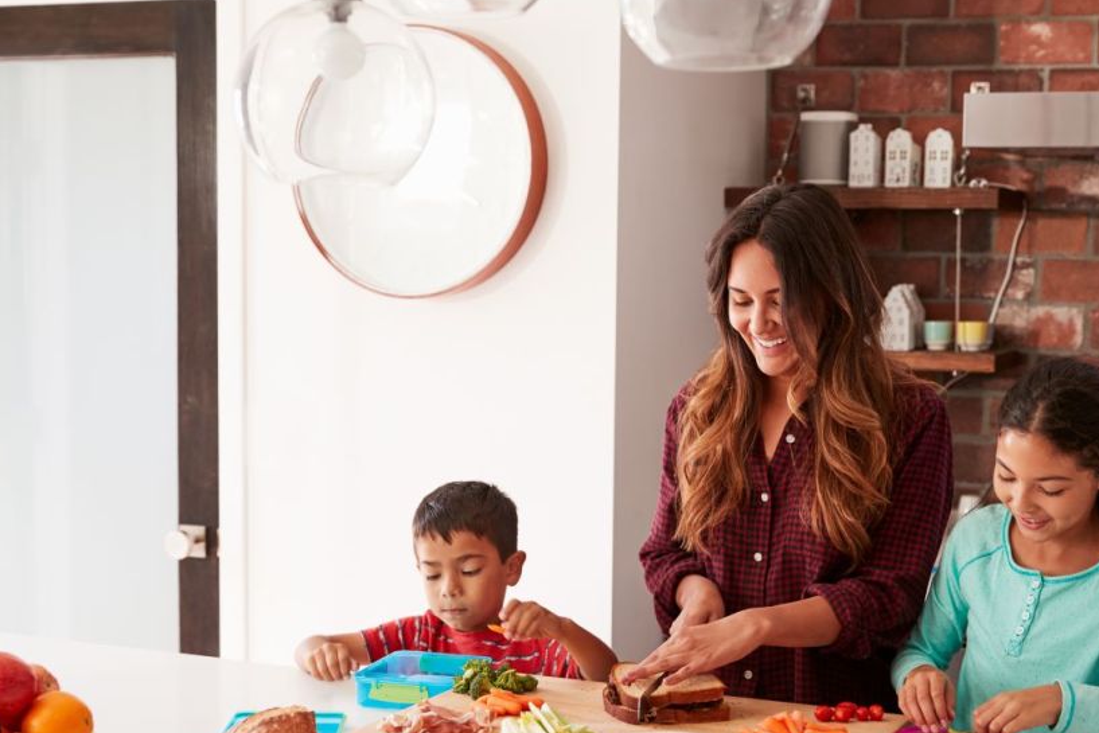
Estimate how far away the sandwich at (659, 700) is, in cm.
189.9
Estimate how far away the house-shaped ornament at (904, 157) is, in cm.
342.4
